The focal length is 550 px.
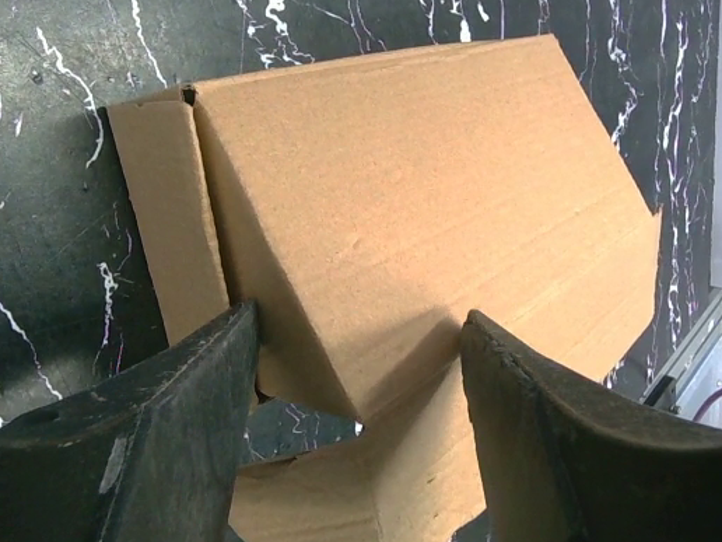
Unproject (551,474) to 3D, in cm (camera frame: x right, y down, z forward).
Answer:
(2.7, 2.8, 7.7)

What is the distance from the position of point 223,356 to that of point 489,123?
0.409 ft

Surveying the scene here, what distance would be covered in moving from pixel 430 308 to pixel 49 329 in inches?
4.55

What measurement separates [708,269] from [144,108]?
68.0 centimetres

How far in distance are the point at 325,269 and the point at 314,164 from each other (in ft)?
0.10

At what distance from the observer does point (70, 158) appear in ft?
0.53

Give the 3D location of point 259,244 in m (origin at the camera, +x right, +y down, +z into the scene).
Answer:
(-0.024, -0.006, 0.132)

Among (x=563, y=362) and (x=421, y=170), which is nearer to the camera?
(x=421, y=170)

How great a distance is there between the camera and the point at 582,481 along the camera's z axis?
0.218ft

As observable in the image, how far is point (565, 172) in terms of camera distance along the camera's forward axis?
0.679ft

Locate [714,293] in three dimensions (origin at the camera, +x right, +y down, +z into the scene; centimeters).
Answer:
(43.9, 2.8, 67.7)

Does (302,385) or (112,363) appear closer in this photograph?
(302,385)

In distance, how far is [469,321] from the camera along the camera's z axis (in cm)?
13.6

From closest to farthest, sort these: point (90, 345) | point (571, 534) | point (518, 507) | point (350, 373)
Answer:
point (571, 534), point (518, 507), point (350, 373), point (90, 345)

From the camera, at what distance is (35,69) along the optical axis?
0.500ft

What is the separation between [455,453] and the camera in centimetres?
14.9

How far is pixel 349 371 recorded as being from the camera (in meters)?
0.13

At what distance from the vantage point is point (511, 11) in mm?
298

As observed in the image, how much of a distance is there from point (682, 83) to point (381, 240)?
1.561ft

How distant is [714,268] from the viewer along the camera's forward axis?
2.264 feet

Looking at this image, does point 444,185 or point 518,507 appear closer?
point 518,507

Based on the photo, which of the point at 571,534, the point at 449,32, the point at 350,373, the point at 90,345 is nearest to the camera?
the point at 571,534
